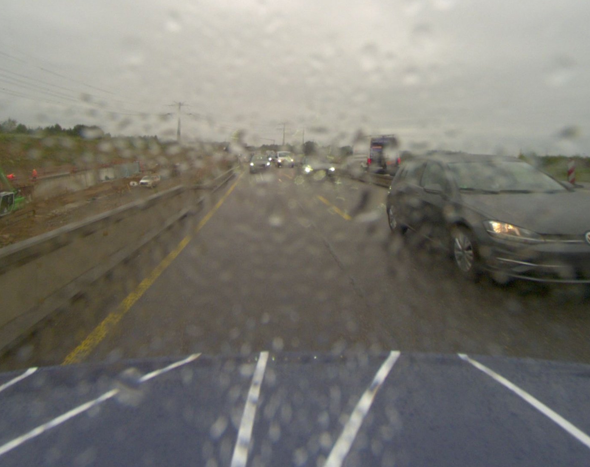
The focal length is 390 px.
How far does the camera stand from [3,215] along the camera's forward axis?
31.3m

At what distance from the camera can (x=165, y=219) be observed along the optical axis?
26.7 ft

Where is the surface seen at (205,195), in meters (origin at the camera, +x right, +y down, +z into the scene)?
(-3.23, -1.38, 13.74)

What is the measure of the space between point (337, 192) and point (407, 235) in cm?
938

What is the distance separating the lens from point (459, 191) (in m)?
6.83

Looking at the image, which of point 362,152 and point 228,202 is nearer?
point 228,202

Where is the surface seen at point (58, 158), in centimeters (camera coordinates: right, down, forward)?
(-4108, -1272, 6303)

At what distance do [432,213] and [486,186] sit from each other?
6.63 ft

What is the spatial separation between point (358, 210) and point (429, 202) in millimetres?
5450

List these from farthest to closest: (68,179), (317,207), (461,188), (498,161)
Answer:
(68,179) > (498,161) > (317,207) > (461,188)

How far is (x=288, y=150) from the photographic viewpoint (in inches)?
1918

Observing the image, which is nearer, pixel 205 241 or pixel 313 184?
pixel 205 241

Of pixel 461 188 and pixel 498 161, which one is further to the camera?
pixel 498 161

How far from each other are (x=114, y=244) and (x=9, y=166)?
5817 centimetres

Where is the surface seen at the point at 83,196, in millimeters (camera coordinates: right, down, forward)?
(-26714, -4477, 47076)

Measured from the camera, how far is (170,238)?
311 inches

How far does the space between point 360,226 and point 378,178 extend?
32.4ft

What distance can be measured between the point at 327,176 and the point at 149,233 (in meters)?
15.8

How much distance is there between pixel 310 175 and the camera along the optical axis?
21.6m

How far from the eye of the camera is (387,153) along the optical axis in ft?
68.8

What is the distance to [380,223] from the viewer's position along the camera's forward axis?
8.12 m

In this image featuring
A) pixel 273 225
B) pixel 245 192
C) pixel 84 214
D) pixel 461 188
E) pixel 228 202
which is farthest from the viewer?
pixel 84 214

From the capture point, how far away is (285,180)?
23080 millimetres
